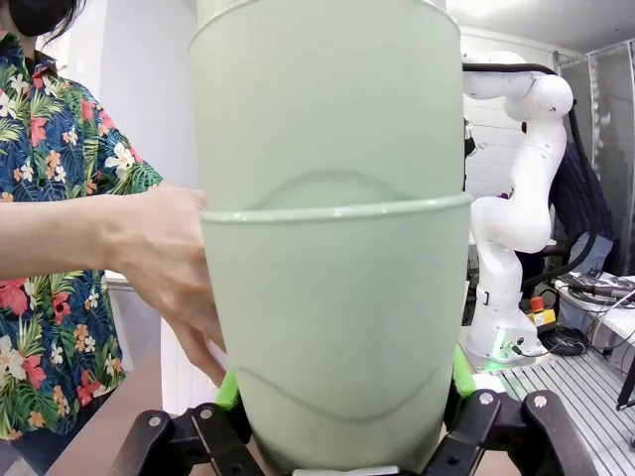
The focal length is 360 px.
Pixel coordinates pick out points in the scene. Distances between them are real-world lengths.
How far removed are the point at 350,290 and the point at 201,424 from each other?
0.206 ft

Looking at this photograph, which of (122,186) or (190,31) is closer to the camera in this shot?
(122,186)

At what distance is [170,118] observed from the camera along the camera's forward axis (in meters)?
2.523

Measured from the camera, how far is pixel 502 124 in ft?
10.924

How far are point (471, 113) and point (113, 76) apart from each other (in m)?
3.215

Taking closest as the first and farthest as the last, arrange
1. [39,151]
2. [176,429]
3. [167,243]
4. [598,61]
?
[176,429]
[167,243]
[39,151]
[598,61]

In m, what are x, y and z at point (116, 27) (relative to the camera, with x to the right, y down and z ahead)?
(-1.208, -1.302, 1.630)

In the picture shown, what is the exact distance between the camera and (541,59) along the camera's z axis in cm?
318.9

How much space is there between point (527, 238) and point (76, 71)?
2.225m

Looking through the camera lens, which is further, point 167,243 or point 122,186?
point 122,186

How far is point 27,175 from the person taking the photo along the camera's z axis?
391 millimetres

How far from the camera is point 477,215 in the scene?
843 mm

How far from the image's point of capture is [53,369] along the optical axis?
1.377 feet

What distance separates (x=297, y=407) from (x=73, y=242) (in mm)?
231

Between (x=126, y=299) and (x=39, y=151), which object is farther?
(x=126, y=299)

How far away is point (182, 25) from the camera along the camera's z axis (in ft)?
8.199

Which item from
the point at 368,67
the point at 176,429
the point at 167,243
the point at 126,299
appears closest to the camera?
the point at 368,67

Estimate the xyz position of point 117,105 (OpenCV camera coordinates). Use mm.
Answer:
(-1204, -834, 1813)

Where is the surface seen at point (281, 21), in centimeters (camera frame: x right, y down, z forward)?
(-0.8, -4.6, 6.3)

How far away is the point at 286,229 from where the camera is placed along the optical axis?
73mm

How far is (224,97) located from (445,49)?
53 millimetres

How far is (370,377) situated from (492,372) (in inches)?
33.54

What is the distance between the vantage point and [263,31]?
2.55 inches
